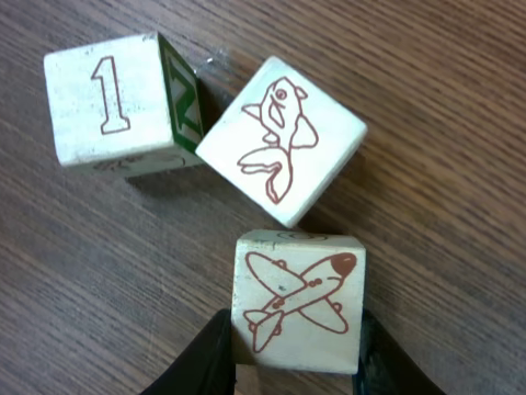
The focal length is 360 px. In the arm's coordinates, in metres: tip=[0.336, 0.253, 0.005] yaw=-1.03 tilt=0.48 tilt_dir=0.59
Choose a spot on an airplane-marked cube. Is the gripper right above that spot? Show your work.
Airplane-marked cube: at (300, 269)
Going straight down, the gripper lands at: (295, 327)
Offset right in the image ≈ 0.002 m
Offset up in the image ≈ 0.016 m
Image right, in the arm's axes = (cos(yaw), sin(yaw)) = (cos(-1.03), sin(-1.03)) = (0.515, -0.857)
Image up, in the arm's axes = (-sin(yaw), cos(yaw)) = (0.857, 0.515)
Move = offset right × image right + offset up × image up = 0.002 × (0.515, -0.857) + 0.016 × (0.857, 0.515) = (0.015, 0.007) m
New position = tip + move = (0.336, 0.253) + (0.015, 0.007) = (0.351, 0.260) m
Length of the move = √(0.015² + 0.007²) = 0.017 m
Lined up (within 0.02 m)? 0.017 < 0.02, so yes
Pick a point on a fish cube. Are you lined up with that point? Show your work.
Fish cube: at (281, 143)
Going straight down, the gripper lands at: (295, 327)
Offset right in the image ≈ -0.004 m
Offset up in the image ≈ 0.046 m
Image right, in the arm's axes = (cos(yaw), sin(yaw)) = (cos(-1.03), sin(-1.03)) = (0.515, -0.857)
Image up, in the arm's axes = (-sin(yaw), cos(yaw)) = (0.857, 0.515)
Move = offset right × image right + offset up × image up = -0.004 × (0.515, -0.857) + 0.046 × (0.857, 0.515) = (0.037, 0.027) m
New position = tip + move = (0.336, 0.253) + (0.037, 0.027) = (0.373, 0.280) m
Length of the move = √(0.037² + 0.027²) = 0.046 m
Lined up (within 0.02 m)? 0.046 ≥ 0.02, so no
